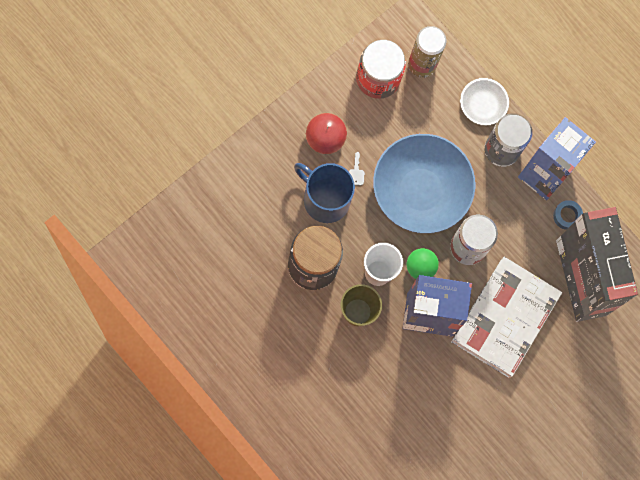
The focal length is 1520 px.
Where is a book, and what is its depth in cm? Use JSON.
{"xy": [507, 317], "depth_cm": 266.8}
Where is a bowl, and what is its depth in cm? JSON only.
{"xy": [484, 101], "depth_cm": 277.8}
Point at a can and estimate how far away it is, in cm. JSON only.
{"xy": [473, 239], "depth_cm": 259.9}
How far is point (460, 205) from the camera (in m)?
2.71
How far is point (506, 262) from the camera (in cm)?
268.9
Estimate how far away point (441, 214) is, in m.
2.72
